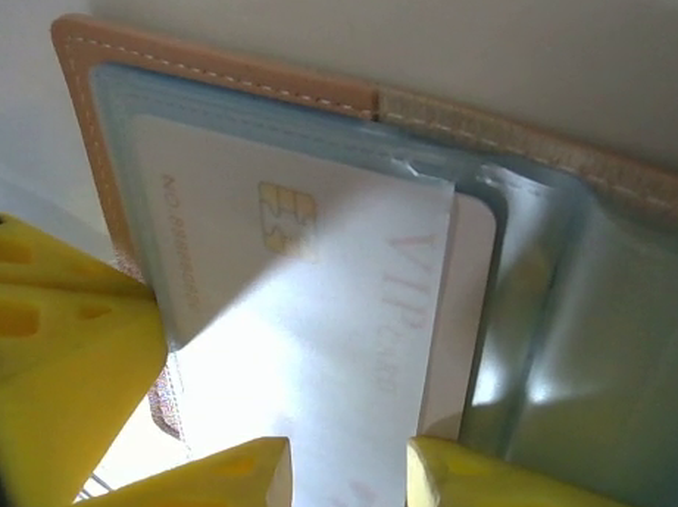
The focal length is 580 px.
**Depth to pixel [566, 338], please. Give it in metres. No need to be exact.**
Roughly 0.07 metres

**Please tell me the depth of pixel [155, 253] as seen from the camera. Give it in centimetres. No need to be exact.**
Roughly 11 centimetres

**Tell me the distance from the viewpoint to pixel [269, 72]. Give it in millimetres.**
Roughly 76 millimetres

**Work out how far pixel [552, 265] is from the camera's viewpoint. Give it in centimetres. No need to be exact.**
Roughly 7 centimetres

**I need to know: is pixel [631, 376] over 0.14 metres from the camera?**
No

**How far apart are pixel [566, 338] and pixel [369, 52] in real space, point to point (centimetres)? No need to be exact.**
Roughly 4 centimetres

